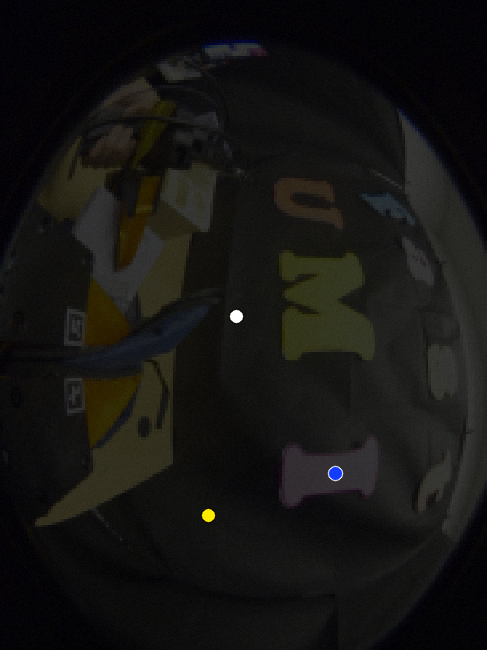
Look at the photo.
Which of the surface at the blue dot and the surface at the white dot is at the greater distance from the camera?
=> surface at the white dot
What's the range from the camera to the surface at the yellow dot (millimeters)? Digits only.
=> 427
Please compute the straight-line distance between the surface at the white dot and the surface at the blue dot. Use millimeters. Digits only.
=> 513
